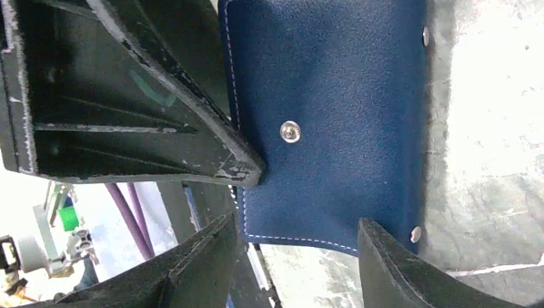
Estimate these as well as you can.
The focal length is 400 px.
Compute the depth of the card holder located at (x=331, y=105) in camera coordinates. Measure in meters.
0.145 m.
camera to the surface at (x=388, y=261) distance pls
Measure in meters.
0.093 m.
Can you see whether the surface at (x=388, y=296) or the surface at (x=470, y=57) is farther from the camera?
The surface at (x=470, y=57).
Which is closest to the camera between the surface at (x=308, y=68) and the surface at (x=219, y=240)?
The surface at (x=219, y=240).
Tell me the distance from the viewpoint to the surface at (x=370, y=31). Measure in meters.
0.132 m.
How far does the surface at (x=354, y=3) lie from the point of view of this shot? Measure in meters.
0.132 m.
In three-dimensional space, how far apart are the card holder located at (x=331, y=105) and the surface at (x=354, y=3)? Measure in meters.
0.035 m.
